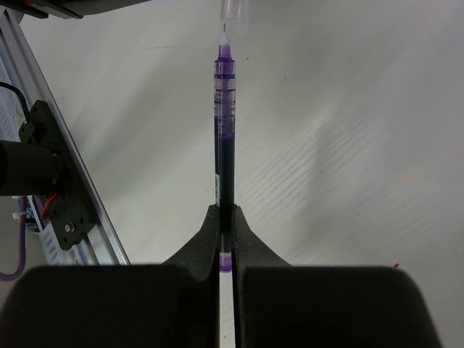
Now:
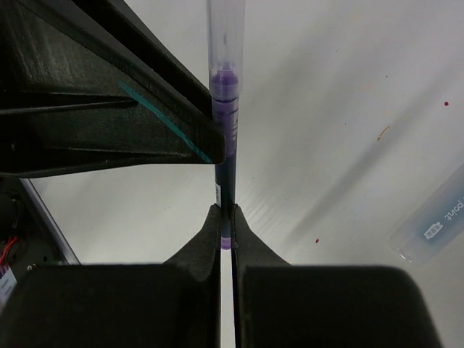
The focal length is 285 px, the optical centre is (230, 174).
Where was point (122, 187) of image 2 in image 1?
[163, 158]
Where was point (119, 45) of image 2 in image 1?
moved
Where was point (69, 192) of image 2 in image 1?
[107, 155]
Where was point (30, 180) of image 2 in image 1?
[71, 136]
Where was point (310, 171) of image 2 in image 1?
[403, 176]
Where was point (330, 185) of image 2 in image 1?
[430, 200]
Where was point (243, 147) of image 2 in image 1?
[313, 131]
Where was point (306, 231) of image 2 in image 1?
[383, 252]
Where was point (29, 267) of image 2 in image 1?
[67, 226]
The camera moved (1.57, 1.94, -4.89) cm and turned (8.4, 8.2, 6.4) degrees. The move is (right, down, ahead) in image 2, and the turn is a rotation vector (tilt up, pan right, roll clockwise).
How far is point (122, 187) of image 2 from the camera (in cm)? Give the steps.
Match in image 1: (163, 158)
Lens distortion: small
With the camera's turn undone = (163, 158) rotated by (-8.4, -8.2, -6.4) degrees = (119, 210)
Shift in y = 210 - 187 = 23 px
Pixels from centre = 210 - 174 = 36 px
Depth = (focal length * move down - pixels from centre * move ahead) / shift = (285 * 1.94 - 36 * (-4.89)) / 23 = (552.9 - (-176.04)) / 23 = 728.94 / 23 = 31.7 cm
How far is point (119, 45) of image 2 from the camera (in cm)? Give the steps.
Match in image 1: it moved, so can't triangulate
Depth ≈ 8.7 cm
